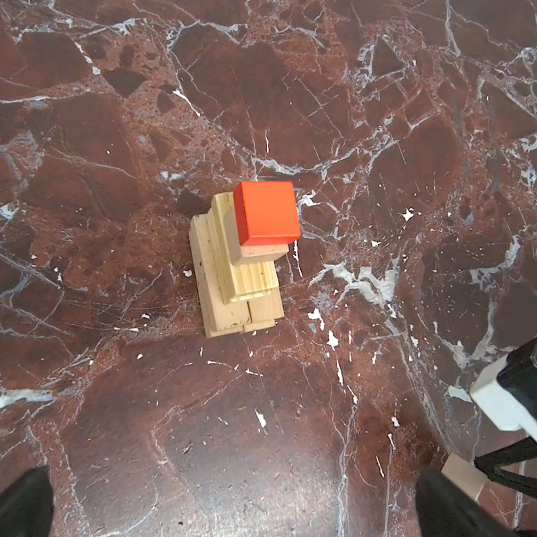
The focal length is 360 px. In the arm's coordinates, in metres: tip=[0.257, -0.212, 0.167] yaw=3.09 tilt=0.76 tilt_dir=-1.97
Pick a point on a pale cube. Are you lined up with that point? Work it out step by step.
Pale cube: pixel (259, 252)
Spot straight below the gripper: (159, 425)
Offset right in the picture ≈ 0.041 m
Offset up in the picture ≈ 0.091 m
Picture right, in the arm's axes = (cos(yaw), sin(yaw)) = (cos(3.09), sin(3.09)) = (-0.999, 0.052)
Picture up, in the arm's axes = (-sin(yaw), cos(yaw)) = (-0.052, -0.999)
Move = offset right × picture right + offset up × picture up = 0.041 × (-0.999, 0.052) + 0.091 × (-0.052, -0.999) = (-0.046, -0.089) m
New position = tip + move = (0.257, -0.212) + (-0.046, -0.089) = (0.211, -0.301) m
Length of the move = √((-0.046)² + (-0.089)²) = 0.100 m
Lined up (within 0.02 m)? 0.100 ≥ 0.02, so no
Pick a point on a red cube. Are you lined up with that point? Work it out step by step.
Red cube: pixel (266, 213)
Spot straight below the gripper: (159, 425)
Offset right in the picture ≈ 0.040 m
Offset up in the picture ≈ 0.107 m
Picture right, in the arm's axes = (cos(yaw), sin(yaw)) = (cos(3.09), sin(3.09)) = (-0.999, 0.052)
Picture up, in the arm's axes = (-sin(yaw), cos(yaw)) = (-0.052, -0.999)
Move = offset right × picture right + offset up × picture up = 0.040 × (-0.999, 0.052) + 0.107 × (-0.052, -0.999) = (-0.046, -0.105) m
New position = tip + move = (0.257, -0.212) + (-0.046, -0.105) = (0.211, -0.317) m
Length of the move = √((-0.046)² + (-0.105)²) = 0.115 m
Lined up (within 0.02 m)? 0.115 ≥ 0.02, so no
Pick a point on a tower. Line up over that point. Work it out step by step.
Tower: pixel (240, 278)
Spot straight below the gripper: (159, 425)
Offset right in the picture ≈ 0.037 m
Offset up in the picture ≈ 0.082 m
Picture right, in the arm's axes = (cos(yaw), sin(yaw)) = (cos(3.09), sin(3.09)) = (-0.999, 0.052)
Picture up, in the arm's axes = (-sin(yaw), cos(yaw)) = (-0.052, -0.999)
Move = offset right × picture right + offset up × picture up = 0.037 × (-0.999, 0.052) + 0.082 × (-0.052, -0.999) = (-0.041, -0.080) m
New position = tip + move = (0.257, -0.212) + (-0.041, -0.080) = (0.216, -0.292) m
Length of the move = √((-0.041)² + (-0.080)²) = 0.090 m
Already lined up (within 0.02 m)? 0.090 ≥ 0.02, so no
